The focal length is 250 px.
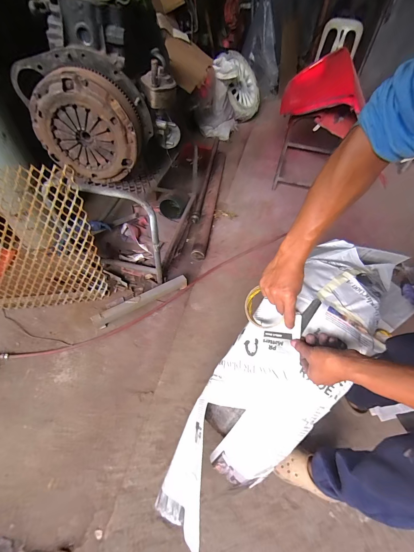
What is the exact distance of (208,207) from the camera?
67.06 inches

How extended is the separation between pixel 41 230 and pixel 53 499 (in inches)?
34.54

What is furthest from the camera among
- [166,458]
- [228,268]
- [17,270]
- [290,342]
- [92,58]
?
[228,268]

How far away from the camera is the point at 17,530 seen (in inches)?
28.61

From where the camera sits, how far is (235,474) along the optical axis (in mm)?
523

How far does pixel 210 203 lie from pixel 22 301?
3.982 ft

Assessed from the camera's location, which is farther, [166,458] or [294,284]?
[166,458]

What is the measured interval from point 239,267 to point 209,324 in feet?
1.384

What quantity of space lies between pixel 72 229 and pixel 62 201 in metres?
0.120

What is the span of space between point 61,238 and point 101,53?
0.611m

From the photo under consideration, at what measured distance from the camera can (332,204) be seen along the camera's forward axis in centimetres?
37.8

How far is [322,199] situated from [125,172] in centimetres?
68.5

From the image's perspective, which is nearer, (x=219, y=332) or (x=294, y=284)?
(x=294, y=284)

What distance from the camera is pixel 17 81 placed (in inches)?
29.17

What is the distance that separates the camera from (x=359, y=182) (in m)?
0.355

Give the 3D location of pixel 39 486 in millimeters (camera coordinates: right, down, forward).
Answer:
(-522, 655, 789)

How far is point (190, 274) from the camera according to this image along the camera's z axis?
136.4 cm

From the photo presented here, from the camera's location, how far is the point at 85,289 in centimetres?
118.4

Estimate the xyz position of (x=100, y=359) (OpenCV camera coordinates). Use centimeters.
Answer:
(-44.4, 34.7, 105.7)

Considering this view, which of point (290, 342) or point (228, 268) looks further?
point (228, 268)

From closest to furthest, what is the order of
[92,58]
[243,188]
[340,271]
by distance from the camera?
1. [340,271]
2. [92,58]
3. [243,188]

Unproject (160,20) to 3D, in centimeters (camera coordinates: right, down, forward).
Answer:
(-34.5, -190.1, 188.6)

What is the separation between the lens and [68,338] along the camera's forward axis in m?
1.104
